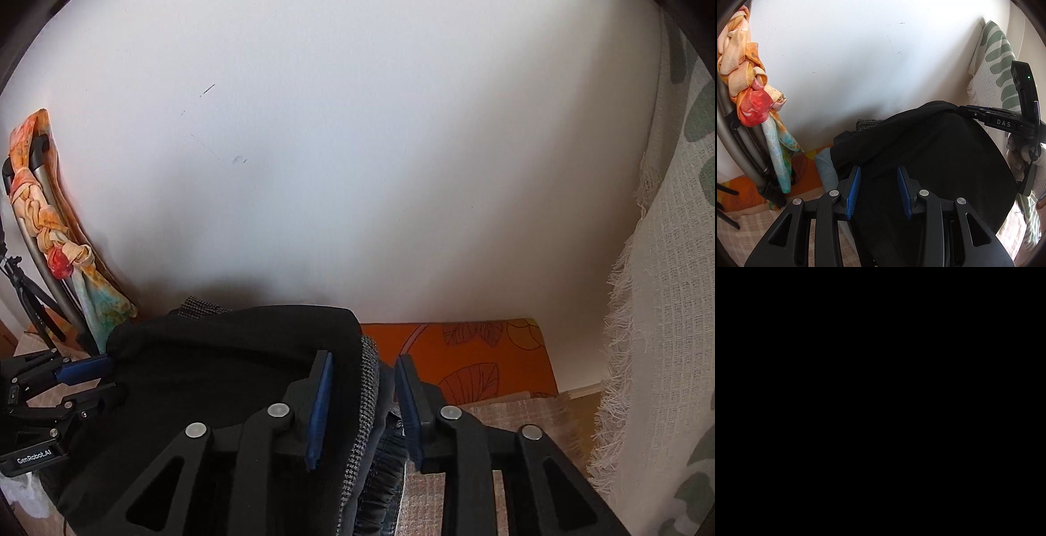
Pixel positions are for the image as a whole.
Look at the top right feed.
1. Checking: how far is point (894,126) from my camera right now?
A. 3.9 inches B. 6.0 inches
B. 6.0 inches
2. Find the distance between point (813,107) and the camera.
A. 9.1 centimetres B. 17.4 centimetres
B. 17.4 centimetres
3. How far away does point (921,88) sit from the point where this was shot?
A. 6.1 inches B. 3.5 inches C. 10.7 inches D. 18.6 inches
C. 10.7 inches
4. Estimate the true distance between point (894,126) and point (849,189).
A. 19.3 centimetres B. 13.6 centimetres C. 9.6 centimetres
C. 9.6 centimetres
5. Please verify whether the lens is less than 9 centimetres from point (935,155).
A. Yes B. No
B. No
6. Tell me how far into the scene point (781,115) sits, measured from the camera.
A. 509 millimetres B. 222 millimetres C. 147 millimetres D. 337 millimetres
C. 147 millimetres
